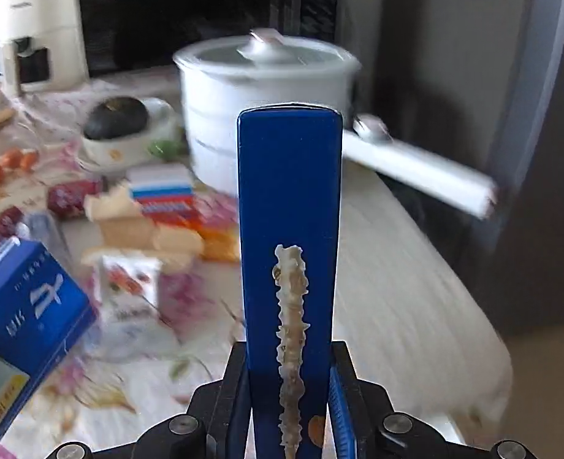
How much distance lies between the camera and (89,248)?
0.417 metres

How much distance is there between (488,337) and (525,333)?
48.7 cm

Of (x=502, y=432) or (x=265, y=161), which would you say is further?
(x=502, y=432)

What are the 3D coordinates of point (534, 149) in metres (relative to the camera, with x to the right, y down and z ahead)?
(0.306, -0.103, 0.379)

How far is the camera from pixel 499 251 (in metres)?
0.480

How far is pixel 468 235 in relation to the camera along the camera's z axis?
1.778ft

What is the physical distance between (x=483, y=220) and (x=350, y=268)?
0.249 metres

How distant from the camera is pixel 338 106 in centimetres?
44.6

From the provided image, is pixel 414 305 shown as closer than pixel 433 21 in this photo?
Yes

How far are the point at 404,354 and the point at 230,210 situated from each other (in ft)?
0.916

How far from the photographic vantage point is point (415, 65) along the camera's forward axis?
67.0cm

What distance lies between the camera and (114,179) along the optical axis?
1.670 feet

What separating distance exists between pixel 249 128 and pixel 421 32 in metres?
0.711

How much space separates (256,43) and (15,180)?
47.5 centimetres

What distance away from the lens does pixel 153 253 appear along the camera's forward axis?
0.361 metres

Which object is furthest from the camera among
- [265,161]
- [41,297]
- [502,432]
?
[502,432]

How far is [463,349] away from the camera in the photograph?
0.310 meters

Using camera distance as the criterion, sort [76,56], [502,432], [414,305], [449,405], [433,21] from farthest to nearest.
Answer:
[76,56]
[433,21]
[502,432]
[414,305]
[449,405]

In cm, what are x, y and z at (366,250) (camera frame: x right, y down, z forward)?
(9.7, 2.3, 42.4)

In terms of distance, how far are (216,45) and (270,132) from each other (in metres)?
0.505

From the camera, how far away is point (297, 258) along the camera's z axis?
0.287 feet

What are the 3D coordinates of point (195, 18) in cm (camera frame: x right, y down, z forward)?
(-14.4, -35.5, 55.2)

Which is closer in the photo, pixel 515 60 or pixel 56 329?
pixel 56 329
